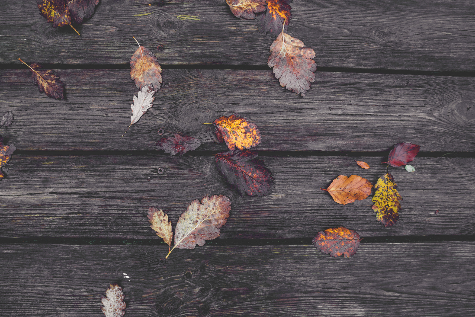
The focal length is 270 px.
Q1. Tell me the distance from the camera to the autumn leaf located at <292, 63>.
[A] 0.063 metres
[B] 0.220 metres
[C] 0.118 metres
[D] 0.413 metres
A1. [D] 0.413 metres

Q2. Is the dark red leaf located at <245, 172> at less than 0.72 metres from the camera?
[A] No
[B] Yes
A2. [B] Yes

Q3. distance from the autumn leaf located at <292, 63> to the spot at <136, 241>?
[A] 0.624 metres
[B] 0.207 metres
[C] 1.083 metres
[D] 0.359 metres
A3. [D] 0.359 metres

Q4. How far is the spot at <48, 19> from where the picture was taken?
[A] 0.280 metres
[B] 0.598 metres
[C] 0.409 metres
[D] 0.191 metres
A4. [C] 0.409 metres

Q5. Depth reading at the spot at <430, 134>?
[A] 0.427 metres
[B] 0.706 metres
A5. [A] 0.427 metres

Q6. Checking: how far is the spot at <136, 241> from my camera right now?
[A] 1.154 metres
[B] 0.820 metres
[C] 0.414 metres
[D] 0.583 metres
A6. [C] 0.414 metres

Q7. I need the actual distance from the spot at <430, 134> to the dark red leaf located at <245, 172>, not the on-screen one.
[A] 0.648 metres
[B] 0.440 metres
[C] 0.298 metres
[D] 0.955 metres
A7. [C] 0.298 metres

